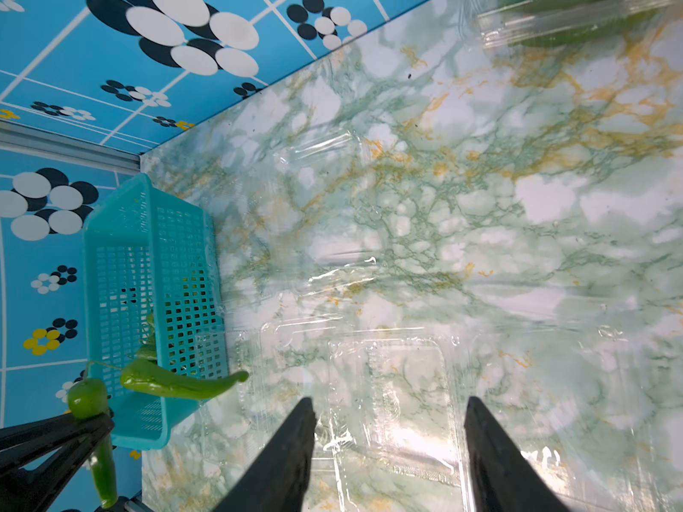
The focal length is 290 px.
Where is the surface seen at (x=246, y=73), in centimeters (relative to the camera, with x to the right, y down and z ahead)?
(-13.8, -25.4, 44.4)

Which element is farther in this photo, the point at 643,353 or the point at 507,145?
the point at 507,145

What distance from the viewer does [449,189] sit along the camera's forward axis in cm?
27.3

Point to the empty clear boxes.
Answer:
[399, 385]

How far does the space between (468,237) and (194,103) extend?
0.503 meters

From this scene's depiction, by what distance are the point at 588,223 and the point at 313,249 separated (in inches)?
11.20

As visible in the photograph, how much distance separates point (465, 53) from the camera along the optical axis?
267mm

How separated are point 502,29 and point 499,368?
0.962 ft

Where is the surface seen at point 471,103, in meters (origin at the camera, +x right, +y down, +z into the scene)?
(0.127, -0.139, 0.263)

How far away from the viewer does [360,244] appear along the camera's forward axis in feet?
1.089

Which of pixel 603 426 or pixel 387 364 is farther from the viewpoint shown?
pixel 387 364

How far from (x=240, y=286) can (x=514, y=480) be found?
44.0 cm

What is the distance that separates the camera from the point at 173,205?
1.550 feet

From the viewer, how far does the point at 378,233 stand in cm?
31.8

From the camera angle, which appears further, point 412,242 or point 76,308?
point 76,308

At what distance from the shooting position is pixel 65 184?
666mm

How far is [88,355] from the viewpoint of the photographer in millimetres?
547

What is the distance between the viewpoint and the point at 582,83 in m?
0.210
